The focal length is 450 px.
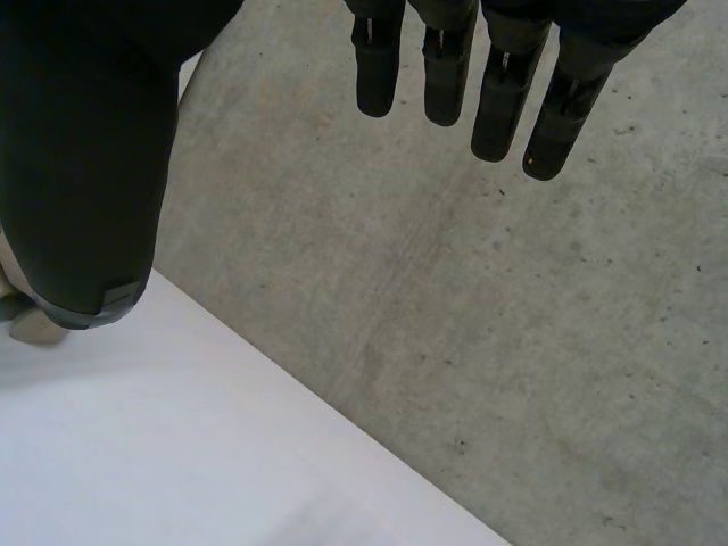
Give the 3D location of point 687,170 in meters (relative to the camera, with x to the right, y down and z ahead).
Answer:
(0.423, -0.128, 0.572)

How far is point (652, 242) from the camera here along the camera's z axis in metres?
0.582

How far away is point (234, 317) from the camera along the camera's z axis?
82.4cm

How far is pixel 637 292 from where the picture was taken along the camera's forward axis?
0.585 metres

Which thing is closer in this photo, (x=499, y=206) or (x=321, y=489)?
(x=321, y=489)

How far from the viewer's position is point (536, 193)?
64.1 centimetres

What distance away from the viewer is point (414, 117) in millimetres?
717

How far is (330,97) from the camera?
778 millimetres

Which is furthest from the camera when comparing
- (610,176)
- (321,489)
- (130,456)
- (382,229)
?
(382,229)

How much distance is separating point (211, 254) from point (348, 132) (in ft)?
1.139

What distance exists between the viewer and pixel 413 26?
2.388 ft

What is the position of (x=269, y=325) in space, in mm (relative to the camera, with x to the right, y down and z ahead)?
(-161, 100, 795)

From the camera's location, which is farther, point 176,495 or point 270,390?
point 270,390

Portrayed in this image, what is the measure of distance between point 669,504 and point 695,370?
172 mm

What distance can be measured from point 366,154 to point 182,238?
1.343 ft

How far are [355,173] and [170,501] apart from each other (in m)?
0.537

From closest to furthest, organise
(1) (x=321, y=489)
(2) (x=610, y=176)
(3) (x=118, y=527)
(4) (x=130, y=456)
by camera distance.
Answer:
(3) (x=118, y=527) < (4) (x=130, y=456) < (1) (x=321, y=489) < (2) (x=610, y=176)

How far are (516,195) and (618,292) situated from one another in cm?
19.0

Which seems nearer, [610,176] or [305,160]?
[610,176]

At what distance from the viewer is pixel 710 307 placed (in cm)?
55.4

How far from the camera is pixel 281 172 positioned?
2.647ft

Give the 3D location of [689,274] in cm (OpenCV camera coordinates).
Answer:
(41.9, 0.7, 56.4)

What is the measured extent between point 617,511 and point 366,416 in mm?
361
